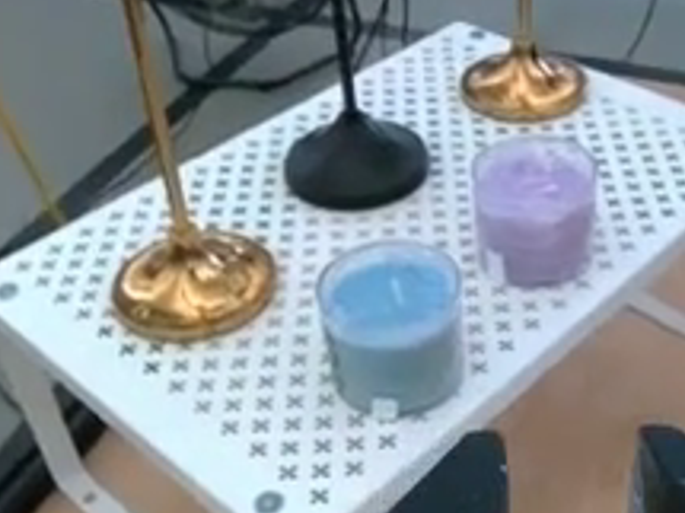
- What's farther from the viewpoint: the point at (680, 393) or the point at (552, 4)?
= point at (552, 4)
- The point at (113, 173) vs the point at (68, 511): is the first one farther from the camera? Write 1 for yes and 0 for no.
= 1
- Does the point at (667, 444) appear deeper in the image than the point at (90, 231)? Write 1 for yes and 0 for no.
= 0
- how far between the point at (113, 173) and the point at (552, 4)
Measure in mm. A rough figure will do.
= 1274
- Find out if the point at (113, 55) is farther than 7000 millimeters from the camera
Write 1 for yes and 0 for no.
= 0
